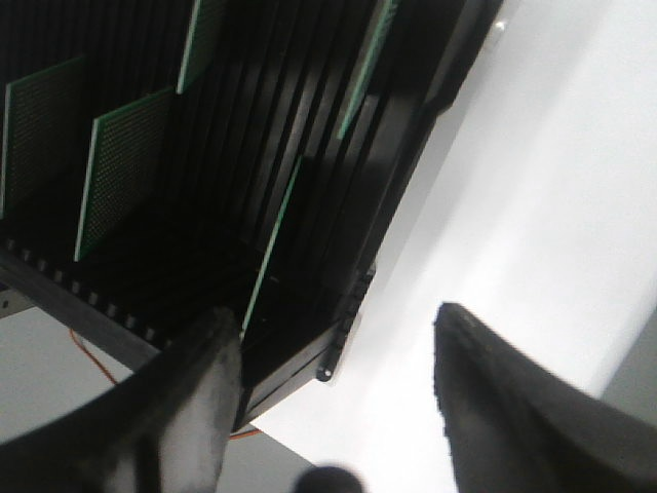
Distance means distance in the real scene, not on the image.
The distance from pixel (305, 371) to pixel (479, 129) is one hundred thirty-two millimetres.
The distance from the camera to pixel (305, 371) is two hundred twenty-nine millimetres.
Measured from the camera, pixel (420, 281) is two hundred forty-three millimetres away.
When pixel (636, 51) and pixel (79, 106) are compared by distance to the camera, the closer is pixel (636, 51).
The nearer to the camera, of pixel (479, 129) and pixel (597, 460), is pixel (597, 460).
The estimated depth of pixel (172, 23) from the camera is two hundred thirty-six millimetres.
